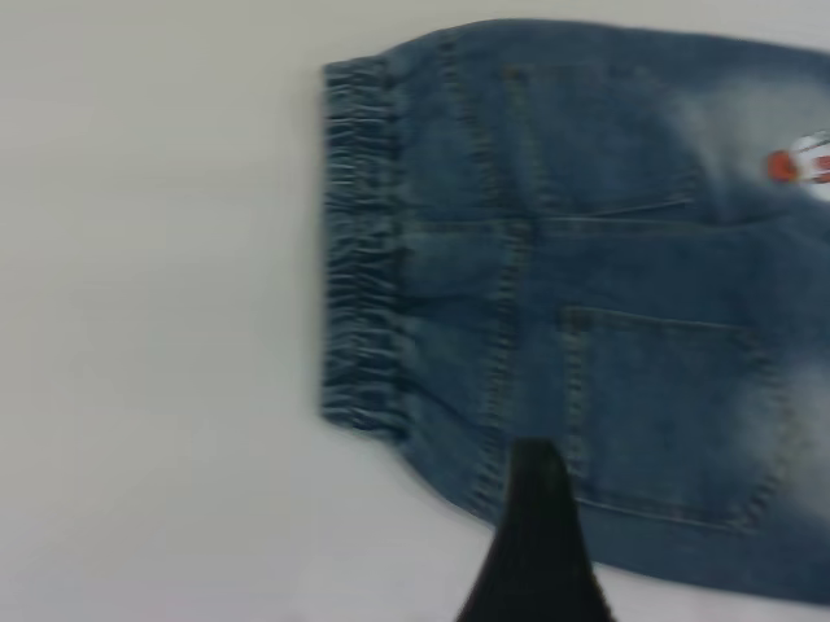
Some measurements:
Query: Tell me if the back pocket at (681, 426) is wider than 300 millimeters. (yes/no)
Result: no
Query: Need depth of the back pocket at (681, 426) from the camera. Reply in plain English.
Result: The back pocket at (681, 426) is at a depth of 18.0 inches.
